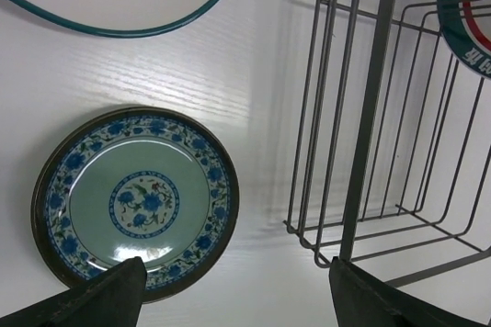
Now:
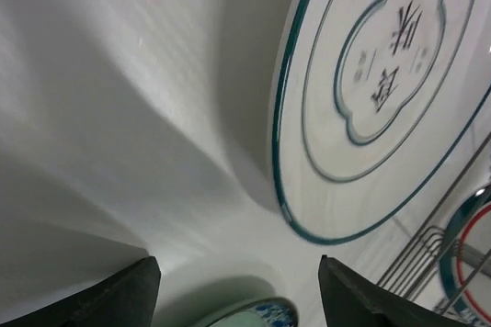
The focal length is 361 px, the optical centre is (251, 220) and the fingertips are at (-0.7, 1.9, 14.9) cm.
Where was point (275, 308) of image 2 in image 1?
[171, 125]
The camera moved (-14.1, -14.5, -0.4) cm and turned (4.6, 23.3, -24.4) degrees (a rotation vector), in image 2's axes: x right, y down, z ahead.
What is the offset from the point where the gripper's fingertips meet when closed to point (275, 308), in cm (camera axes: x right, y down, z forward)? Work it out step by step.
Match in image 1: (171, 125)
Lens distortion: small
Corrected for the turn = (171, 125) rotated by (-4.6, -23.3, 24.4) degrees = (52, 80)
Parallax in y = 80 − 308 = -228 px
Pixels from centre = 80 − 220 = -140 px
Depth = (focal length × move down − pixels from centre × move ahead) ÷ parallax = (361 × (-14.5) − (-140) × (-0.4)) ÷ (-228) = (-5234.5 − 56) ÷ (-228) = -5290.5 ÷ (-228) = 23.2 cm
Right of the camera = (x − centre x) × depth ÷ focal length = (275 − 251) × 23.2 ÷ 361 = 1.5 cm
Down from the camera = (y − centre y) × depth ÷ focal length = (308 − 220) × 23.2 ÷ 361 = 5.7 cm
From the fingertips = (right, down, depth) − fingertips = (1.5, 5.7, 23.2) − (-0.7, 1.9, 14.9) = (2.2, 3.8, 8.3) cm
Would the fingertips close on that exact spot? no
